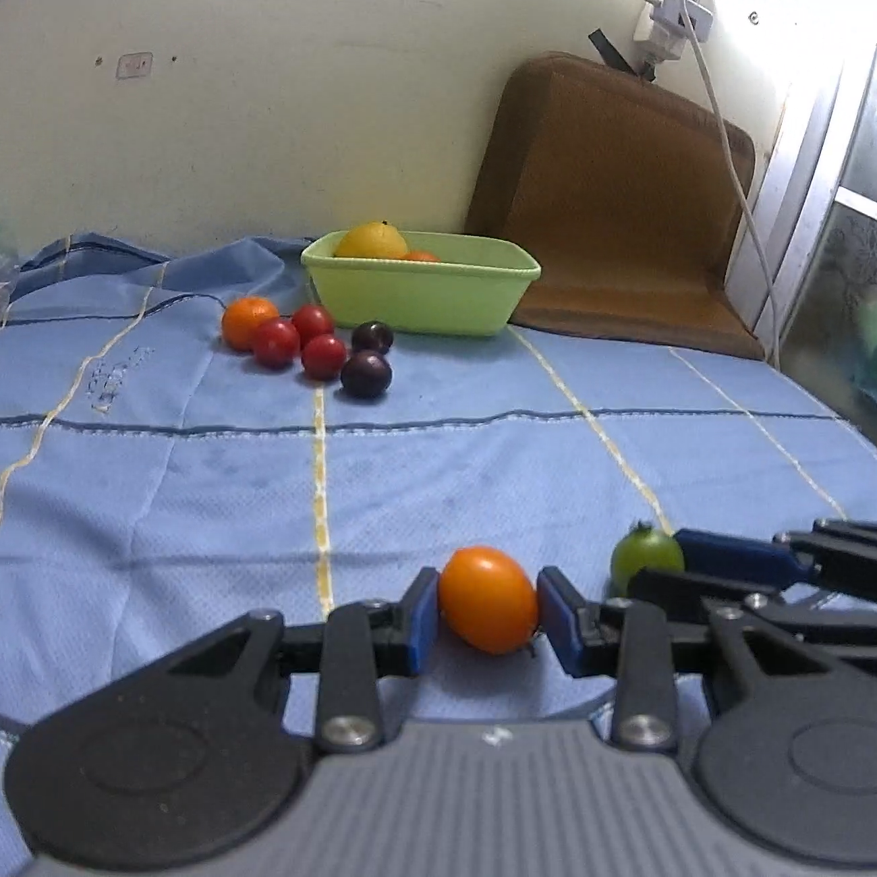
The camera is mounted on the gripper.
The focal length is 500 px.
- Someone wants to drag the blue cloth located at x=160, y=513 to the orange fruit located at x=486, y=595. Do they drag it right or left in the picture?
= right
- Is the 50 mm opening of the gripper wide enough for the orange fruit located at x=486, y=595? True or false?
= true
